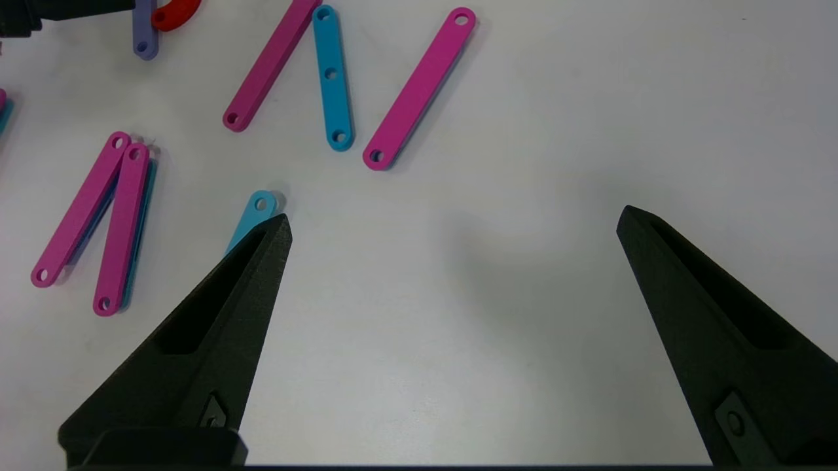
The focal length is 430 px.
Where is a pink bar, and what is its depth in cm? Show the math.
Position in the image: (88, 200)
Edge pixels: (39, 286), (127, 134)
Span in the image = sqrt((127 - 39)^2 + (286 - 134)^2) = 176 px
Actual span ≈ 12.9 cm
Depth = focal length * actual span / span in the image = 430 * 12.9 / 176 = 31.5 cm
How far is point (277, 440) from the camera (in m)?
0.27
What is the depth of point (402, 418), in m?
0.26
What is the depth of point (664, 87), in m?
0.27
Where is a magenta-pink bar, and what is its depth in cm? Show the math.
Position in the image: (135, 161)
Edge pixels: (105, 316), (139, 142)
Span in the image = sqrt((139 - 105)^2 + (316 - 142)^2) = 177 px
Actual span ≈ 12.9 cm
Depth = focal length * actual span / span in the image = 430 * 12.9 / 177 = 31.3 cm
